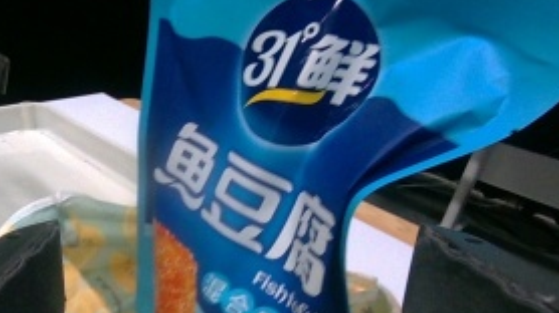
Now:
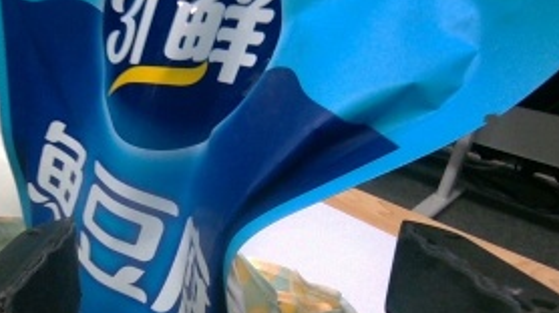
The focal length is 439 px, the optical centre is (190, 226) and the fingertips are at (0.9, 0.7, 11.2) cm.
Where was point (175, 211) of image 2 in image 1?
[290, 188]
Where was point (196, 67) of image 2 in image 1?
[317, 92]
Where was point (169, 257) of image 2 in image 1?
[282, 221]
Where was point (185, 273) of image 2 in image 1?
[299, 229]
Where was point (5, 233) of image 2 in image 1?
[113, 211]
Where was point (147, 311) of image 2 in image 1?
[261, 259]
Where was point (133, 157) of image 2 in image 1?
[264, 149]
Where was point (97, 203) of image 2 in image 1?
[230, 180]
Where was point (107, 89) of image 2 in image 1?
[243, 102]
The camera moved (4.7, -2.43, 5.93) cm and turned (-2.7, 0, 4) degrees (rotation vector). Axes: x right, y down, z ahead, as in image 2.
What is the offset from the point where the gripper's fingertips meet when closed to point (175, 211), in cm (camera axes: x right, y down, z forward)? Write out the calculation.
In image 1: (290, 188)
Lens distortion: small
With the camera's turn undone = (290, 188) rotated by (2.7, 0, -4) degrees = (287, 160)
Parallax in x = 287 - 175 = 112 px
Pixels from centre = 287 - 190 = 97 px
Depth = (focal length · move right - pixels from centre · move ahead) / parallax = (439 · 4.7 - 97 · 5.93) / 112 = (2063.3 - 575.21) / 112 = 1488.09 / 112 = 13.3 cm
Right of the camera = (x - centre x) · depth / focal length = (175 - 190) · 13.3 / 439 = -0.5 cm
Down from the camera = (y - centre y) · depth / focal length = (211 - 226) · 13.3 / 439 = -0.5 cm
From the fingertips = (right, down, depth) - fingertips = (-0.5, -0.5, 13.3) - (0.9, 0.7, 11.2) = (-1.4, -1.2, 2.1) cm
If I closed now, would that point be between the fingertips? no
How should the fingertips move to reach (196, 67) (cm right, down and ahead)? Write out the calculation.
In image 1: (317, 92)
Lens distortion: small
With the camera's turn undone = (317, 92) rotated by (2.7, 0, -4) degrees = (309, 60)
Parallax in x = 309 - 196 = 113 px
Pixels from centre = 309 - 190 = 119 px
Depth = (focal length · move right - pixels from centre · move ahead) / parallax = (439 · 4.7 - 119 · 5.93) / 113 = (2063.3 - 705.67) / 113 = 1357.63 / 113 = 12.0 cm
Right of the camera = (x - centre x) · depth / focal length = (196 - 190) · 12.0 / 439 = 0.2 cm
Down from the camera = (y - centre y) · depth / focal length = (67 - 226) · 12.0 / 439 = -4.3 cm
From the fingertips = (right, down, depth) - fingertips = (0.2, -4.3, 12.0) - (0.9, 0.7, 11.2) = (-0.7, -5.0, 0.8) cm
If I closed now, would that point be between the fingertips? no
